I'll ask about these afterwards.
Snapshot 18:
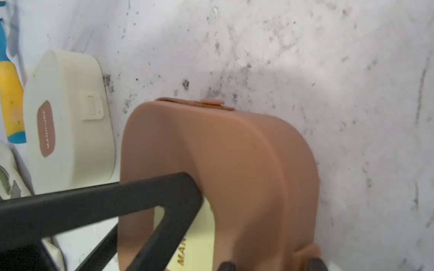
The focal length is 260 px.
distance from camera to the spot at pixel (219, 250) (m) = 0.10
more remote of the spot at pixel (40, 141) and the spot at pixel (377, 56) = spot at pixel (40, 141)
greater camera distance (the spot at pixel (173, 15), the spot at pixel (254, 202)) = spot at pixel (173, 15)
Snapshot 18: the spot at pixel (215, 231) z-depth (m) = 0.10
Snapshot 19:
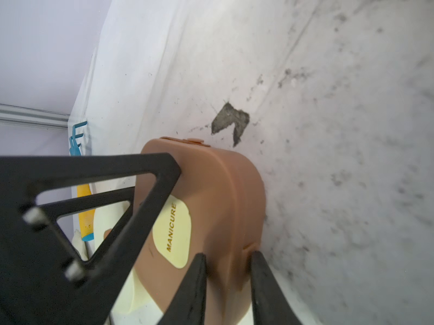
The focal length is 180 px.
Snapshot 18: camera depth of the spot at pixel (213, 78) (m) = 0.14
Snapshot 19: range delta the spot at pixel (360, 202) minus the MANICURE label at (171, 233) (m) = -0.05
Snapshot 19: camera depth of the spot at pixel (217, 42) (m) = 0.13
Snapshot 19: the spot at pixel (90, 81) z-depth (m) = 0.37
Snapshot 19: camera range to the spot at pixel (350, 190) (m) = 0.07
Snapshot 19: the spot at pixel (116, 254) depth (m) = 0.07
